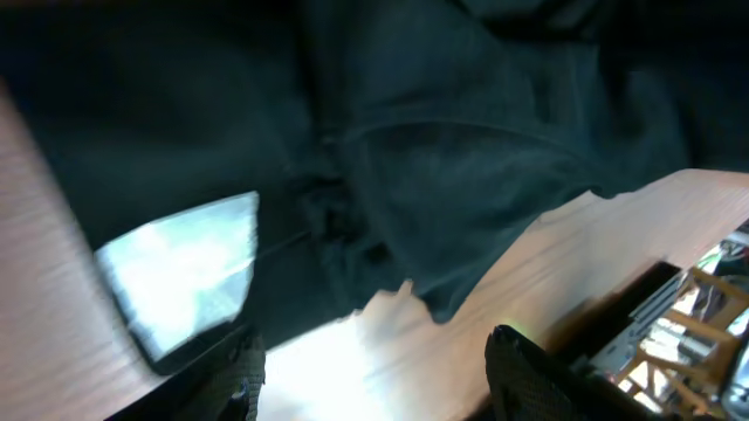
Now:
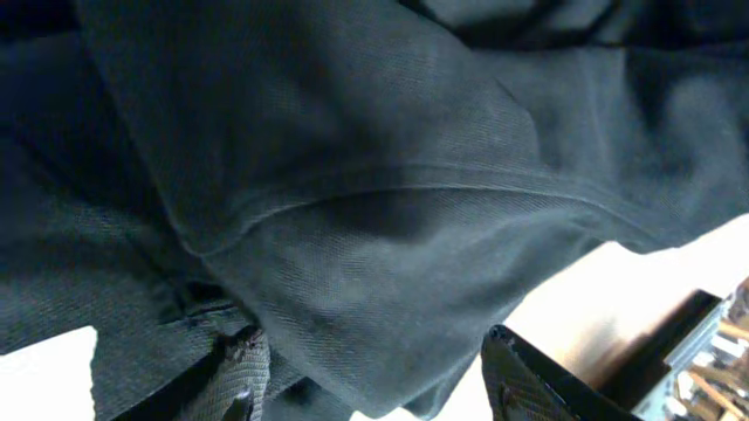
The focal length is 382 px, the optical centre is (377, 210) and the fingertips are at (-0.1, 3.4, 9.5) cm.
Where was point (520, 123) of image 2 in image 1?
[523, 88]
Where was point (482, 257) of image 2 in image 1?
[492, 182]
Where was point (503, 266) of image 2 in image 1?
[506, 193]
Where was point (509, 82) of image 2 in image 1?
[518, 60]
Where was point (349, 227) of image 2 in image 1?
[414, 142]
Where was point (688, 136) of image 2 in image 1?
[640, 110]
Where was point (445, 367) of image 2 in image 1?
[464, 264]
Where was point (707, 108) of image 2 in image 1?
[653, 91]
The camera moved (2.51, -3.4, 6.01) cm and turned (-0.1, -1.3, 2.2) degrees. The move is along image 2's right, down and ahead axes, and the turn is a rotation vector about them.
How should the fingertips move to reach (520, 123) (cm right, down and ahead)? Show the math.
Same point in image 1: (523, 88)
Lens distortion: small
Without the rotation = (523, 88) rotated by (0.1, 1.3, -2.2) degrees = (528, 80)
Disparity in y = 80 - 123 = -43 px
Pixels from centre = 80 - 210 = -130 px
Depth = (focal length * move down - pixels from centre * move ahead) / disparity = (382 * (-3.4) - (-130) * 6.01) / (-43) = (-1298.8 - (-781.3)) / (-43) = -517.5 / (-43) = 12.0 cm
Right of the camera = (x - centre x) * depth / focal length = (520 - 377) * 12.0 / 382 = 4.5 cm
Down from the camera = (y - centre y) * depth / focal length = (123 - 210) * 12.0 / 382 = -2.7 cm
From the fingertips = (right, down, depth) - fingertips = (4.5, -2.7, 12.0) - (-0.1, 3.4, 9.5) = (4.6, -6.1, 2.5) cm
Between the fingers? no
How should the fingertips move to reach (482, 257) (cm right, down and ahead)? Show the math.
Same point in image 1: (492, 182)
Lens distortion: small
Without the rotation = (492, 182) rotated by (0.1, 1.3, -2.2) degrees = (500, 177)
Disparity in y = 177 - 257 = -80 px
Pixels from centre = 177 - 210 = -33 px
Depth = (focal length * move down - pixels from centre * move ahead) / disparity = (382 * (-3.4) - (-33) * 6.01) / (-80) = (-1298.8 - (-198.33)) / (-80) = -1100.47 / (-80) = 13.8 cm
Right of the camera = (x - centre x) * depth / focal length = (482 - 377) * 13.8 / 382 = 3.8 cm
Down from the camera = (y - centre y) * depth / focal length = (257 - 210) * 13.8 / 382 = 1.7 cm
From the fingertips = (right, down, depth) - fingertips = (3.8, 1.7, 13.8) - (-0.1, 3.4, 9.5) = (3.9, -1.7, 4.3) cm
Between the fingers? no
